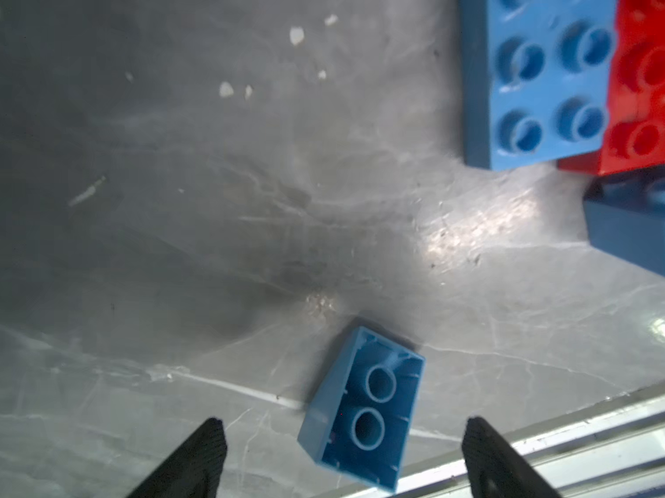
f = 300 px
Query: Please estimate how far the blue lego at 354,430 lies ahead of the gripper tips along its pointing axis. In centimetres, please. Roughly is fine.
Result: 1 centimetre
